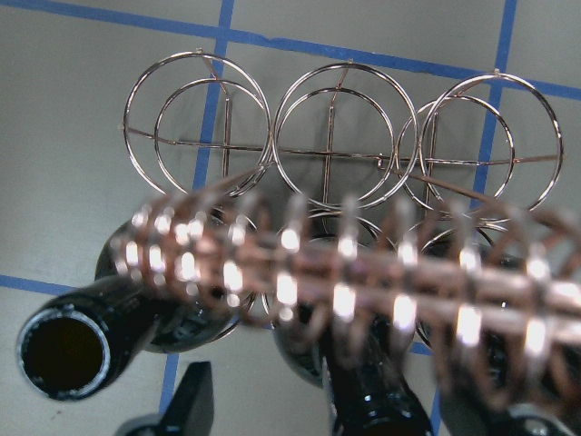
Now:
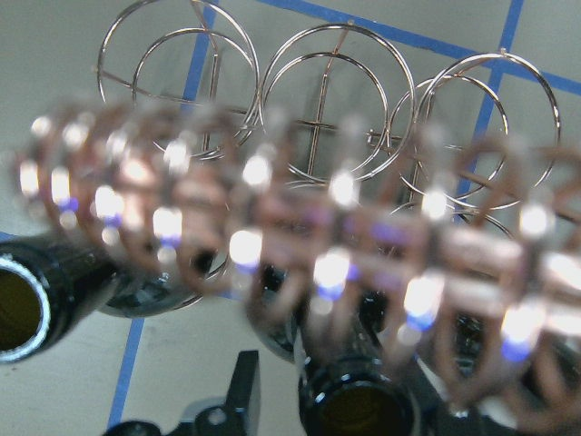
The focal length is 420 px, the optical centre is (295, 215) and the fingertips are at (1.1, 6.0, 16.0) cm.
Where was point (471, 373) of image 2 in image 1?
[499, 380]
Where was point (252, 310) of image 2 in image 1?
[290, 335]
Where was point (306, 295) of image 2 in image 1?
[329, 321]
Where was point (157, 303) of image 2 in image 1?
[194, 338]
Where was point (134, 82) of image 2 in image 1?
[156, 133]
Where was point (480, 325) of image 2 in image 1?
[501, 338]
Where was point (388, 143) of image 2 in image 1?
[397, 165]
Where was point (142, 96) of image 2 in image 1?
[163, 145]
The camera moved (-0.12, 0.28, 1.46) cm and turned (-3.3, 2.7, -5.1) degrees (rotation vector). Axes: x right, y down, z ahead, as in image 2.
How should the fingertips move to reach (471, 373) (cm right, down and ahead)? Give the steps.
In image 1: (499, 380)
Lens distortion: small
Corrected for the turn = (499, 380) rotated by (3.3, -2.7, 5.1) degrees = (457, 365)
Shift in x = 457 - 471 = -14 px
Pixels from centre = 457 - 295 = 162 px
Depth = (focal length × move right - pixels from centre × move ahead) / shift = (420 × (-0.12) - 162 × 1.46) / (-14) = (-50.4 - 236.52) / (-14) = -286.92 / (-14) = 20.5 cm
Right of the camera = (x - centre x) × depth / focal length = (471 - 295) × 20.5 / 420 = 8.6 cm
Down from the camera = (y - centre y) × depth / focal length = (373 - 215) × 20.5 / 420 = 7.7 cm
From the fingertips = (right, down, depth) - fingertips = (8.6, 7.7, 20.5) - (1.1, 6.0, 16.0) = (7.5, 1.7, 4.5) cm
Between the fingers? no
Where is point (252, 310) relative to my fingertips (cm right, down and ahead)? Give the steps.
In image 1: (290, 335)
Lens distortion: small
Corrected for the turn = (290, 335) rotated by (3.3, -2.7, 5.1) degrees = (261, 308)
Shift in x = 261 - 252 = 9 px, too small to triangulate
Depth by eye ≈ 20.3 cm
Right of the camera = (x - centre x) × depth / focal length = (252 - 295) × 20.3 / 420 = -2.1 cm
Down from the camera = (y - centre y) × depth / focal length = (310 - 215) × 20.3 / 420 = 4.6 cm
From the fingertips = (right, down, depth) - fingertips = (-2.1, 4.6, 20.3) - (1.1, 6.0, 16.0) = (-3.2, -1.4, 4.3) cm
Between the fingers? no
